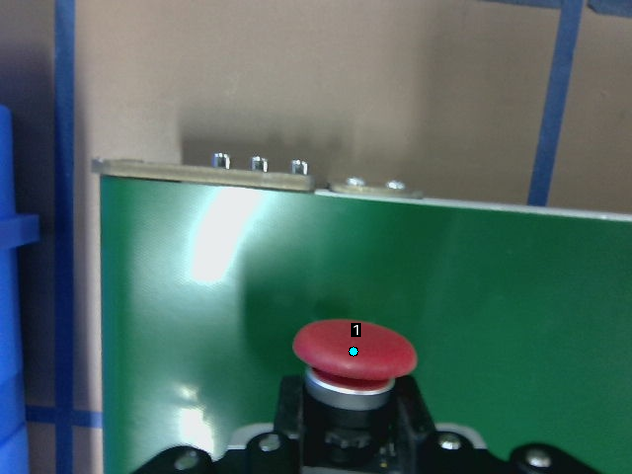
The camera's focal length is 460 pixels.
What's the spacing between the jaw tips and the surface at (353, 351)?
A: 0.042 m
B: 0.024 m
B: 0.024 m
